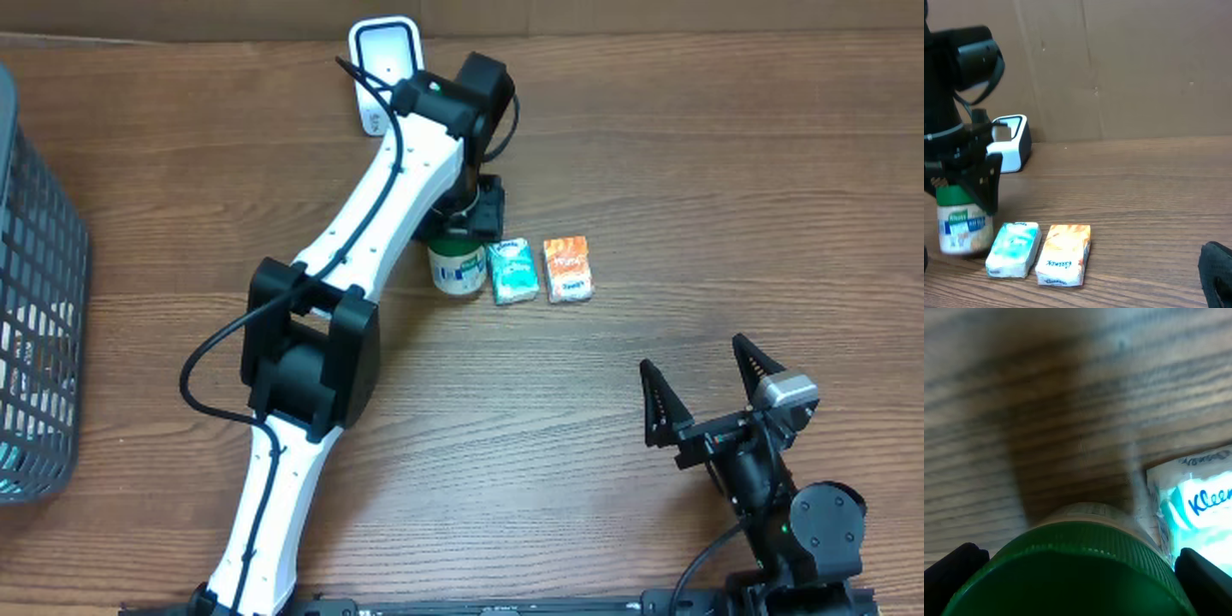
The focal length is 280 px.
Measured left/right from the fingertips, the jar located at x=963, y=224 sits 126mm to the left.
Along the tool axis, the jar located at x=963, y=224 sits beyond the tool tip by 194mm.
